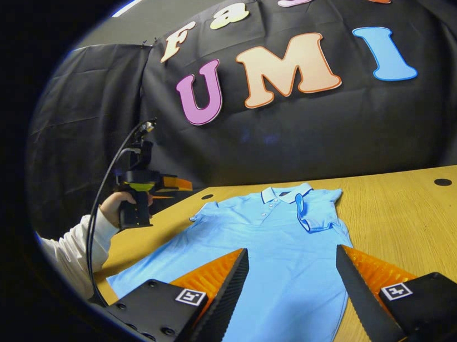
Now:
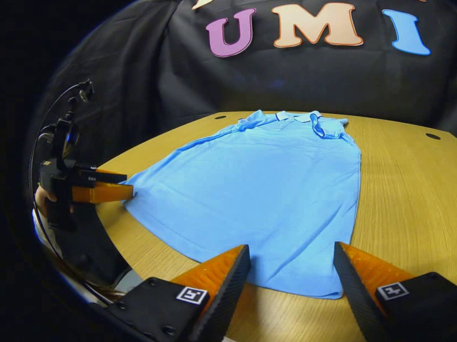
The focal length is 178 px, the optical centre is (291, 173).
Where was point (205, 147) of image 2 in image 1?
[183, 249]
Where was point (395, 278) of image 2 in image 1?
on the gripper
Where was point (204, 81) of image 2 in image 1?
[186, 153]
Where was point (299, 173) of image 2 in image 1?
[275, 302]
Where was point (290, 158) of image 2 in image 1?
[267, 275]
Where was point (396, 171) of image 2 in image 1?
hidden
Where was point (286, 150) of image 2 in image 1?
[265, 260]
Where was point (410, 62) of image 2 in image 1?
[399, 92]
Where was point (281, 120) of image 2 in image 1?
[265, 202]
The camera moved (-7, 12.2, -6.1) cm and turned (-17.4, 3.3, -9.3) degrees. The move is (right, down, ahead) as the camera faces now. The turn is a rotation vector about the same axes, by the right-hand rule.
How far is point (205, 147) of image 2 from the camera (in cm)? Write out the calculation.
Same point in image 1: (183, 249)
Lens distortion: too large to triangulate
Estimated depth ≈ 39.1 cm
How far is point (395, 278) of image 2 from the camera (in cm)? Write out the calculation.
Same point in image 1: it moves with the camera, so can't triangulate
Estimated depth ≈ 7.6 cm
